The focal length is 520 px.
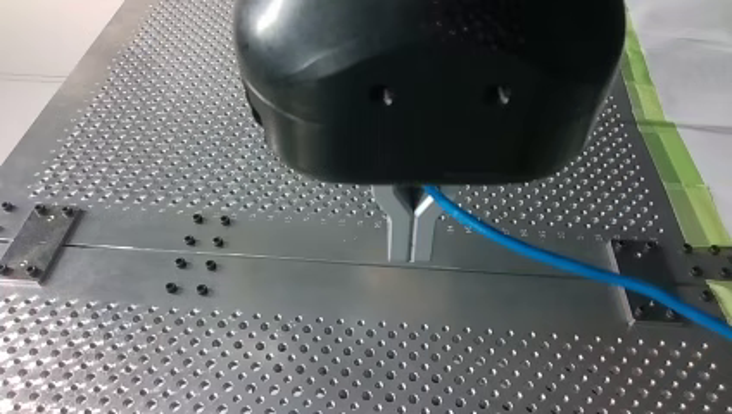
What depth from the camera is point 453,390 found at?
456mm

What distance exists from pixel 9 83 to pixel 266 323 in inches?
74.22

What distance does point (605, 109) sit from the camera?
2.353 feet

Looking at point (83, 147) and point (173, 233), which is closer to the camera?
point (173, 233)

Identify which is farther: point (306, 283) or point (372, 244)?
point (372, 244)

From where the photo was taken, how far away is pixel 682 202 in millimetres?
608

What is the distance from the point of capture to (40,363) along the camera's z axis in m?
0.466

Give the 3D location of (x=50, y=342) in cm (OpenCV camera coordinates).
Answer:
(-29.2, 10.9, 47.9)

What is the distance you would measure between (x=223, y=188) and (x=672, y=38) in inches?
29.59

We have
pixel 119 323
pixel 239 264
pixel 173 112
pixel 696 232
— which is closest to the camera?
pixel 119 323

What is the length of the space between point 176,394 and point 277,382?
8.4 centimetres

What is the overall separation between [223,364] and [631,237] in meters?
0.441

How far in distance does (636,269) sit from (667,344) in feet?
0.269

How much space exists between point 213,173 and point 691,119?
631 millimetres

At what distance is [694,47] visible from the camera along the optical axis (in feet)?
2.769

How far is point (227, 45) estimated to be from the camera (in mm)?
802

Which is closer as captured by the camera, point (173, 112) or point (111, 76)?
point (173, 112)

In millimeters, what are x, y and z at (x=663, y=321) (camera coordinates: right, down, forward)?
(277, 93, 500)

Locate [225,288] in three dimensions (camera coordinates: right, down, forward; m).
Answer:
(-0.145, 0.065, 0.518)

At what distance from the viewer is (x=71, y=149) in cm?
64.4

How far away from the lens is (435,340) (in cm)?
49.0

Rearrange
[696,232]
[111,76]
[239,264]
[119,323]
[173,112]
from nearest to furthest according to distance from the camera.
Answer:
[119,323] → [239,264] → [696,232] → [173,112] → [111,76]

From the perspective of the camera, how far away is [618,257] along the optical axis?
1.803ft
